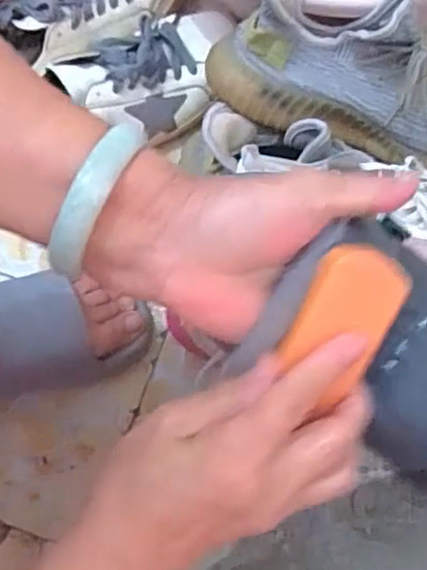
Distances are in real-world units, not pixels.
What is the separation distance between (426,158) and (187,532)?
409 mm

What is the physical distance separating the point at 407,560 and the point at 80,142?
37.6 centimetres

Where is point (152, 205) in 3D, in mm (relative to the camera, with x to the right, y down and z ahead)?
(-25, -33, 268)

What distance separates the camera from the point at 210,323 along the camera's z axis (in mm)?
291

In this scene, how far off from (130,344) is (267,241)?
12.87 inches

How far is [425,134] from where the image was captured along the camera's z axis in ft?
1.723

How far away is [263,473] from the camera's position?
25.4cm

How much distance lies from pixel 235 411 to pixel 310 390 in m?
0.036

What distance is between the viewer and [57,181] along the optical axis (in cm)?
26.4

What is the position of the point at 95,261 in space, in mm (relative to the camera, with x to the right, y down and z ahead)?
(-52, -10, 283)

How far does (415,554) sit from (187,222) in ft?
1.076

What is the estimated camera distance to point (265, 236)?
10.68 inches

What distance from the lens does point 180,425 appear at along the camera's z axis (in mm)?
275

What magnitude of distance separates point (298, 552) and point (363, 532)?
0.172 feet

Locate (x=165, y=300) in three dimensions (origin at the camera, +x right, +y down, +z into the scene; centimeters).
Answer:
(-2.1, 0.8, 28.5)

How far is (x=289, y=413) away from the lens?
0.263 meters

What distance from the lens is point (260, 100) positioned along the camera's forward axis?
0.530 metres

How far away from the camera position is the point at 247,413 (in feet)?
0.882
